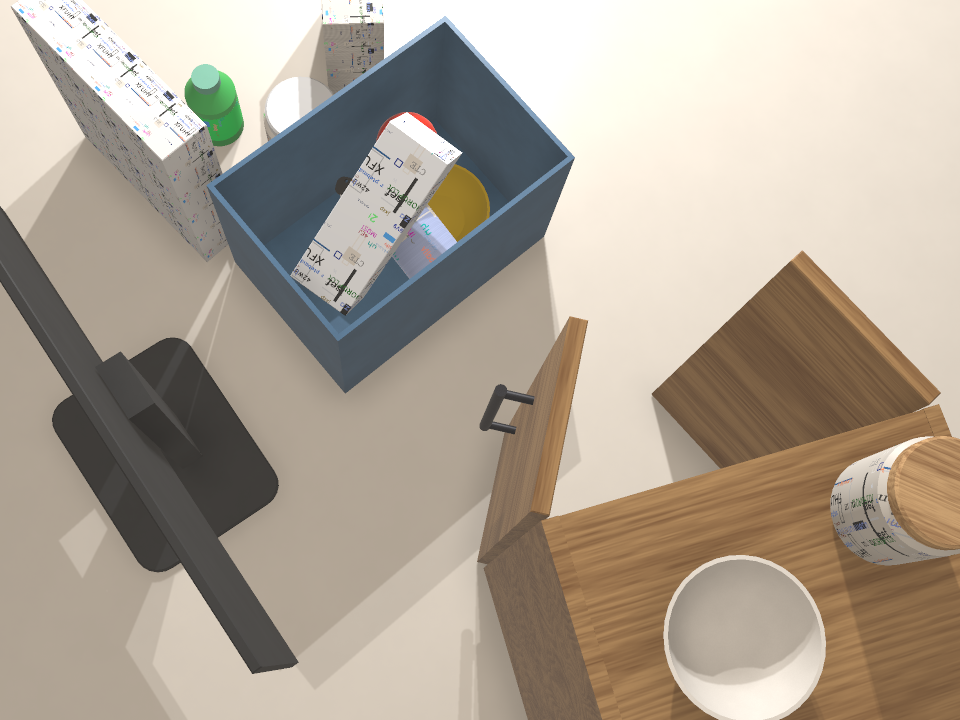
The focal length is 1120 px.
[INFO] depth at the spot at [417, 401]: 1263 millimeters
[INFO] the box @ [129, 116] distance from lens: 1026 millimeters
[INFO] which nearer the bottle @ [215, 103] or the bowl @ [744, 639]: the bowl
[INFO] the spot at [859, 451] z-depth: 815 millimeters
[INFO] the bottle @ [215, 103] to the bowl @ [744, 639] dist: 816 millimeters
